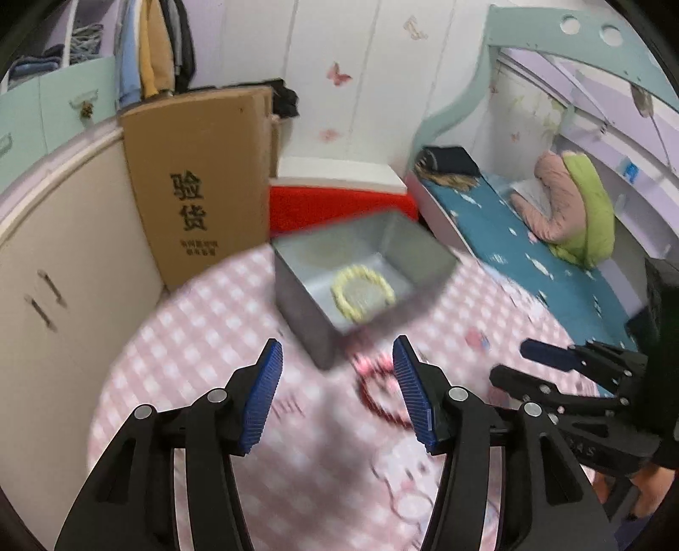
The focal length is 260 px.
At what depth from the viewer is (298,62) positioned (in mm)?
954

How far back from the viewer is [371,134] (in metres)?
1.299

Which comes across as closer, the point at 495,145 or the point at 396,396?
the point at 396,396

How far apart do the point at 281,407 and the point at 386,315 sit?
0.104 metres

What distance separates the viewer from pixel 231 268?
0.885 ft

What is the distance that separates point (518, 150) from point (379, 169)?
1092 millimetres

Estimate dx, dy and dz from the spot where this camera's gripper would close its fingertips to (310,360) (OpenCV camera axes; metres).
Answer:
(-0.020, 0.030, 0.080)

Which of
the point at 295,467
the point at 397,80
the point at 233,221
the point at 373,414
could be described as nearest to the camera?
the point at 295,467

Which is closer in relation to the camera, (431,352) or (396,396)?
(396,396)

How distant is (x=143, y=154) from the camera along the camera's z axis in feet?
1.856

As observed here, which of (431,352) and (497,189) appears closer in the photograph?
(431,352)

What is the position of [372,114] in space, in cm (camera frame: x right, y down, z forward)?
(20.4, -91.6, 121.1)

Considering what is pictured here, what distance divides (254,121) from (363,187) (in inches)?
28.13

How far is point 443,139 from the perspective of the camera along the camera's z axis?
4.305ft

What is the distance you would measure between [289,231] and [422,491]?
1.256 m

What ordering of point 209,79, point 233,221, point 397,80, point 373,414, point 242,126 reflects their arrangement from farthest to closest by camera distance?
point 397,80 → point 209,79 → point 233,221 → point 242,126 → point 373,414

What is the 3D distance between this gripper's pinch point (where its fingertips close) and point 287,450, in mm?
95

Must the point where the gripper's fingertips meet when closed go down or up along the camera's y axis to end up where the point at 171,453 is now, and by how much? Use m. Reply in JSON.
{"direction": "down", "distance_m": 0.022}

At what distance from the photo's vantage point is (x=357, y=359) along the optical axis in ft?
0.700

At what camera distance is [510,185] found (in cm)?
123.8

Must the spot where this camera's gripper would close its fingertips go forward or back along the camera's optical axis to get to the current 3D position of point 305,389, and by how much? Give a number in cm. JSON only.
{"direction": "forward", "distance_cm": 6.2}

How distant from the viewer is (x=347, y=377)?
0.205m

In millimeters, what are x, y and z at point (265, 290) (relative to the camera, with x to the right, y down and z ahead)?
(-70, 8, 255)

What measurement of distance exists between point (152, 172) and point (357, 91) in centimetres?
106.9

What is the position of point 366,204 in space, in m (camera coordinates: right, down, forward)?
(0.153, -0.377, 1.234)

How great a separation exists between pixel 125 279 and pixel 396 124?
1.490 meters

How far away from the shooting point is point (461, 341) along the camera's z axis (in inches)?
9.52
